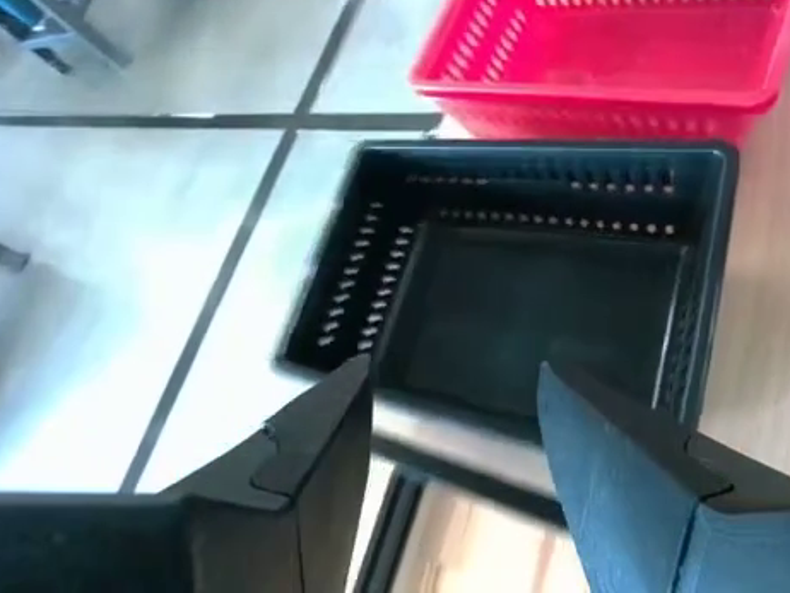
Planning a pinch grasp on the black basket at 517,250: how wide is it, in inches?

around 6.1 inches

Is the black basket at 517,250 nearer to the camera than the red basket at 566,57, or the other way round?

the black basket

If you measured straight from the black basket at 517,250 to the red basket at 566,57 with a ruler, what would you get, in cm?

around 12.3 centimetres

